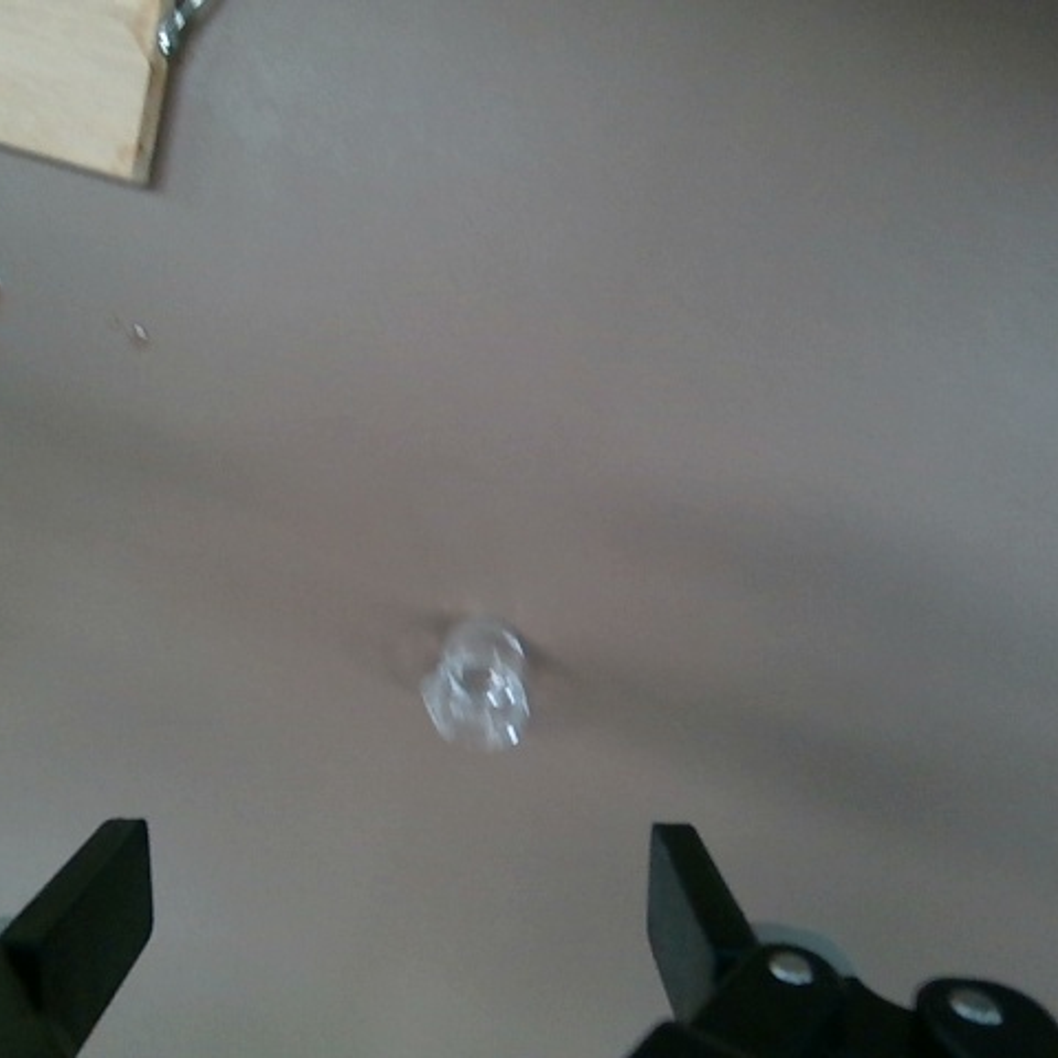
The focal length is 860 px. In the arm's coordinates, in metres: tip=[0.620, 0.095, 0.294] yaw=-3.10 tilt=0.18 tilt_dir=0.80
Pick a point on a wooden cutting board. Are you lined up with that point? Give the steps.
Wooden cutting board: pixel (54, 78)
Going straight down, the gripper lands at: (513, 511)
Gap right in the image ≈ -0.216 m
Gap up in the image ≈ 0.214 m
Image right, in the arm's axes = (cos(yaw), sin(yaw)) = (cos(-3.10), sin(-3.10)) = (-0.999, -0.042)
Image up, in the arm's axes = (-sin(yaw), cos(yaw)) = (0.042, -0.999)
Move = gap right × image right + gap up × image up = -0.216 × (-0.999, -0.042) + 0.214 × (0.042, -0.999) = (0.225, -0.205) m
Target = tip + move = (0.620, 0.095) + (0.225, -0.205) = (0.845, -0.110) m
Distance to move = √(0.225² + (-0.205)²) = 0.304 m
Lined up (within 0.02 m)? 0.304 ≥ 0.02, so no
